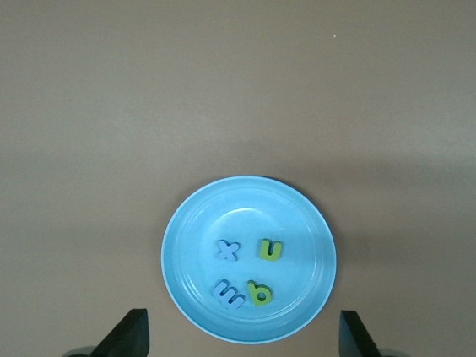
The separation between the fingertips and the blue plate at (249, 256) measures 23 cm.
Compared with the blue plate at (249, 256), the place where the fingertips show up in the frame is lower.
